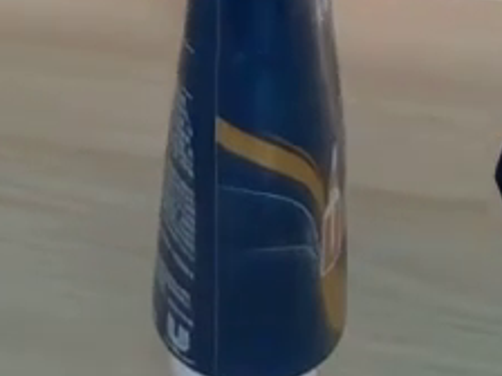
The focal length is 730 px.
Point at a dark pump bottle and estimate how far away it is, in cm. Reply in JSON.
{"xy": [249, 276], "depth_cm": 17.2}
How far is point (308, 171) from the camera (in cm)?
15.5
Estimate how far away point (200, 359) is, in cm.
19.9
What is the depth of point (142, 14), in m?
0.467
